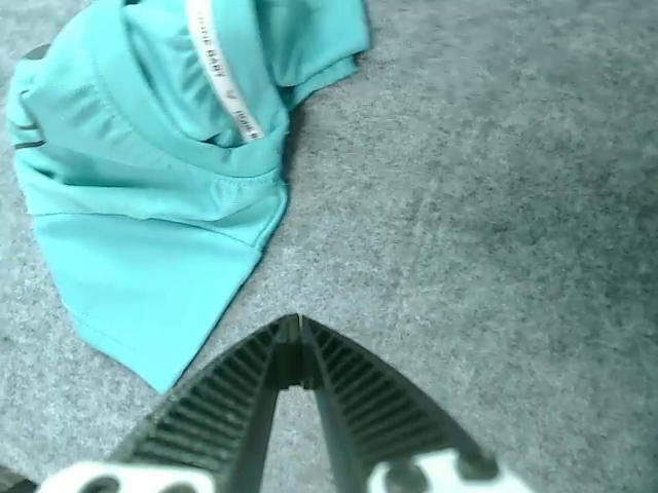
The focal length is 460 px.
Say whether the spot at [37, 405] sits closer to the lens than the spot at [376, 36] does. Write 1 for yes and 0 for no.
0

Can you estimate how far the spot at [300, 139] is from the spot at [423, 213] (mm)?
79 millimetres.

Compute the depth of the spot at [423, 213] in camera coordinates. Answer in mm.
245 millimetres.

the depth at the spot at [296, 305] (mm)?
258 millimetres.

